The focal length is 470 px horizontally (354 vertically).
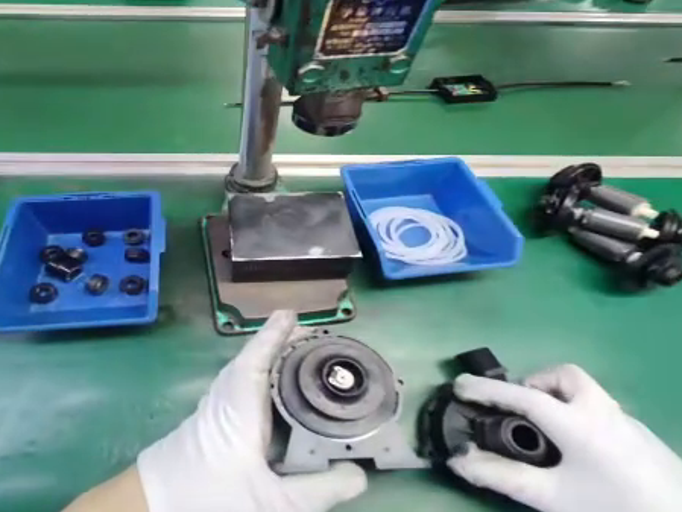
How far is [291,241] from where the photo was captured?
0.352 meters

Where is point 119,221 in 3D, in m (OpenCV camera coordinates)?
(-0.202, -0.037, 0.413)

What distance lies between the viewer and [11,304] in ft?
1.127

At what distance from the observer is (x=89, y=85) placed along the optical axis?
1.888 ft

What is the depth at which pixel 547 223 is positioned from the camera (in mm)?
506

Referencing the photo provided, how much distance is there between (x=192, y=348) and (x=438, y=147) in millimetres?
525

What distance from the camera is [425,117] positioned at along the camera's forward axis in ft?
2.232

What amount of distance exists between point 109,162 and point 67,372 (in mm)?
272

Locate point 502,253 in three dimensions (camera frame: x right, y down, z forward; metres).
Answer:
(0.132, -0.008, 0.447)

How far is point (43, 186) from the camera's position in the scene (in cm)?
42.5

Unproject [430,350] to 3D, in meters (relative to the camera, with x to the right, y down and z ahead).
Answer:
(0.065, 0.092, 0.433)

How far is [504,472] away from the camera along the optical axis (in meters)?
0.341

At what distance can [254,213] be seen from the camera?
0.361 m

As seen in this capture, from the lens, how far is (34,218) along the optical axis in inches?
14.43

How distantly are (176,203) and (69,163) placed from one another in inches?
5.92
